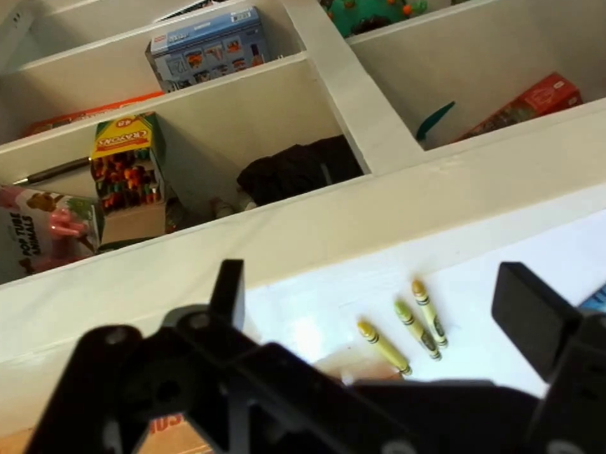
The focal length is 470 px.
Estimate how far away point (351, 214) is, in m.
0.301
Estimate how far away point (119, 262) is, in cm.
32.4
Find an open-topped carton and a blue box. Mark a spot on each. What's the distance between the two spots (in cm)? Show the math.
Open-topped carton: pixel (124, 135), depth: about 56.8 cm
Blue box: pixel (212, 56), depth: about 79.9 cm
Offset across the image: about 19.5 cm
Depth offset = 79.9 - 56.8 = 23.1 cm
Distance = sqrt(offset across the image^2 + depth offset^2) = sqrt(19.5^2 + 23.1^2) = 30.2 cm
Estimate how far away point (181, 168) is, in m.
0.669
